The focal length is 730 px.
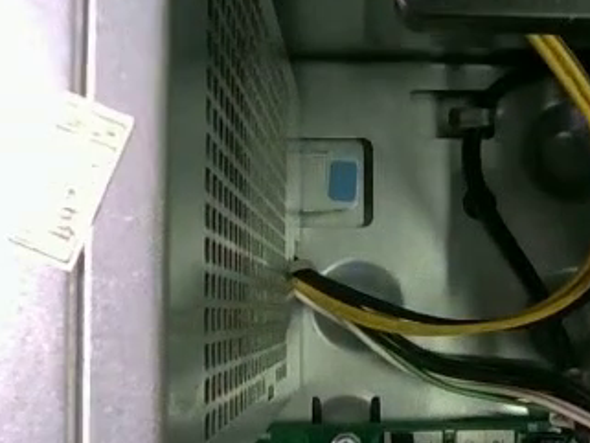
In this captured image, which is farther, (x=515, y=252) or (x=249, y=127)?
(x=515, y=252)

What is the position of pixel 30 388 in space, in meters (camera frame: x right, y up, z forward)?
(-0.023, -0.015, 0.068)

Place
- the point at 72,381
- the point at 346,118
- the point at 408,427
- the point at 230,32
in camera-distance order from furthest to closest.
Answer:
the point at 346,118
the point at 408,427
the point at 230,32
the point at 72,381

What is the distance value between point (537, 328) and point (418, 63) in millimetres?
88

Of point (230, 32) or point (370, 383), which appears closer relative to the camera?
point (230, 32)

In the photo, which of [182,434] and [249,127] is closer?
[182,434]

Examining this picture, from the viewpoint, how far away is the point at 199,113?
3.34 inches

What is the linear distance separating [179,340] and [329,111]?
161 millimetres

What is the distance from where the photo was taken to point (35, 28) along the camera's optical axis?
0.07m

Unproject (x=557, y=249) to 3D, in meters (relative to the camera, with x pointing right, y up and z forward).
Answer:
(0.080, -0.008, 0.214)

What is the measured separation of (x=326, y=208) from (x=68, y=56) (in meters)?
0.15

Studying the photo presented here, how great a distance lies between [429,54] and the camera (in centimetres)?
21.9

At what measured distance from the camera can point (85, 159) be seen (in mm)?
70

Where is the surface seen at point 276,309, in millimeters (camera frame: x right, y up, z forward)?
(-4, -20, 163)

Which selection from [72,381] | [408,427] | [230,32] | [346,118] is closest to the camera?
[72,381]

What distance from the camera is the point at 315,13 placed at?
18.7 cm

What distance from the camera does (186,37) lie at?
79 mm

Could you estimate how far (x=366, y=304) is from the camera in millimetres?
187

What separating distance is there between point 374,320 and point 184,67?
11.7 centimetres

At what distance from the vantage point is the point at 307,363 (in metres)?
0.21

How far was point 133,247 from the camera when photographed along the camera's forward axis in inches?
2.70

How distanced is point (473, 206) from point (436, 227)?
1.3 cm

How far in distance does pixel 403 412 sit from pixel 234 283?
120mm
